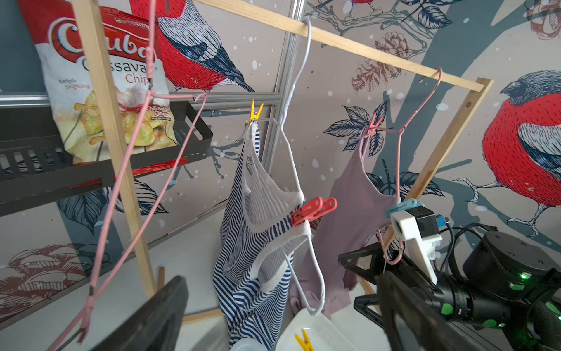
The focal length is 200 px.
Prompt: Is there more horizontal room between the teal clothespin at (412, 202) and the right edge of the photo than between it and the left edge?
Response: No.

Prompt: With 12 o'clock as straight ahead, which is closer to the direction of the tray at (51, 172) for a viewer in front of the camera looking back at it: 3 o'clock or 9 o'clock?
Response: 3 o'clock.

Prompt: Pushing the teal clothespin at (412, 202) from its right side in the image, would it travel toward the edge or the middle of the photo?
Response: The middle.

